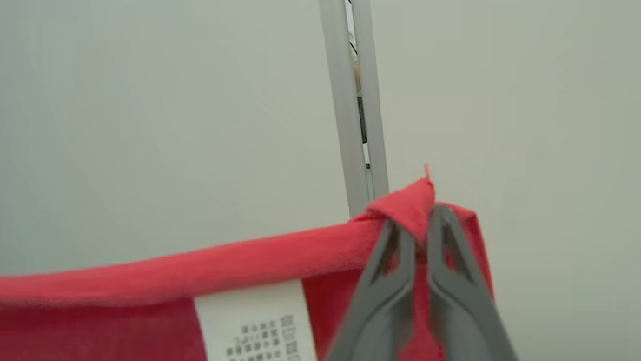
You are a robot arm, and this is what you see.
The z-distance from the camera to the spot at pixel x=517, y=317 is 72.1cm.
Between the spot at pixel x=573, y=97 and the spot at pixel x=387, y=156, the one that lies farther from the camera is the spot at pixel x=387, y=156.
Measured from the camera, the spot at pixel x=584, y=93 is 57.6cm away.
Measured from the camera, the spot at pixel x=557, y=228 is 64.9cm away.
